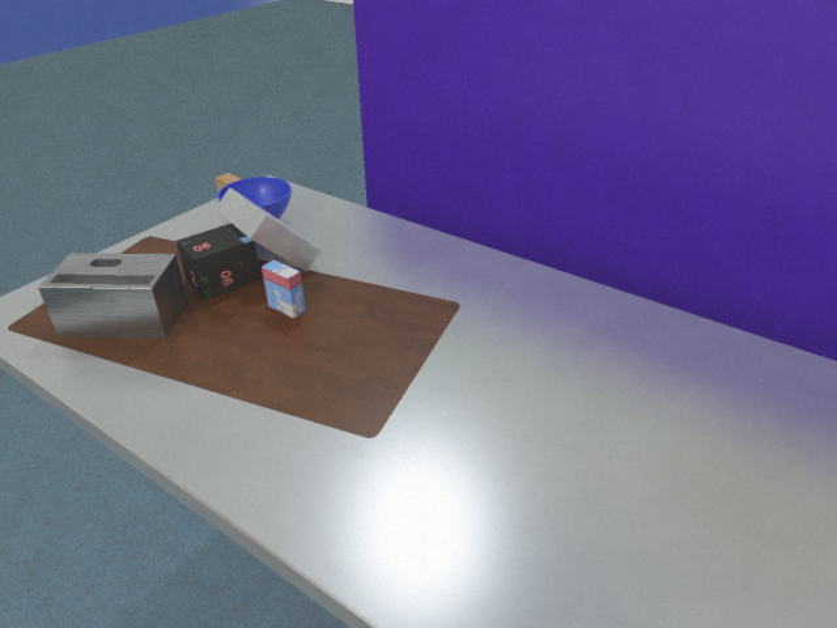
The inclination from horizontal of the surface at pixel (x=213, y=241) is 0 deg.
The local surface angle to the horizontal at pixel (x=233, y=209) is 42 deg.
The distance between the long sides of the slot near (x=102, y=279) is 2.0 cm.
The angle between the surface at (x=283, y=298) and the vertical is 0 deg.
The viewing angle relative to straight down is 55 deg.
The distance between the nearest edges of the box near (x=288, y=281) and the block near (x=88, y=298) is 10.6 cm.
